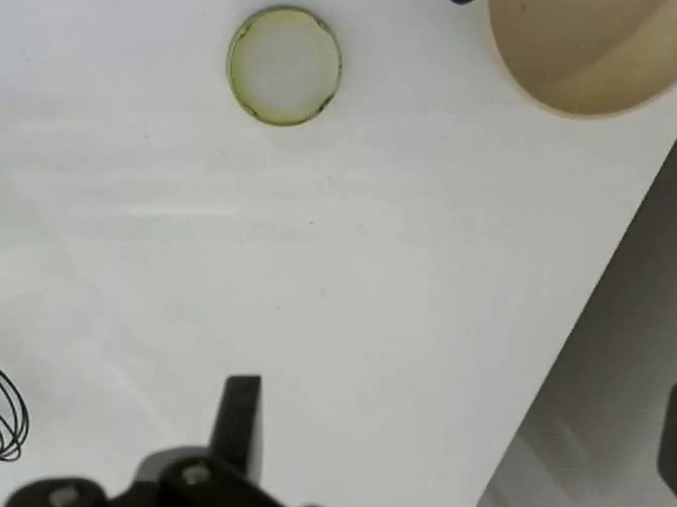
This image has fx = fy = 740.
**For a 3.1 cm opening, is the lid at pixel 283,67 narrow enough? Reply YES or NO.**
NO

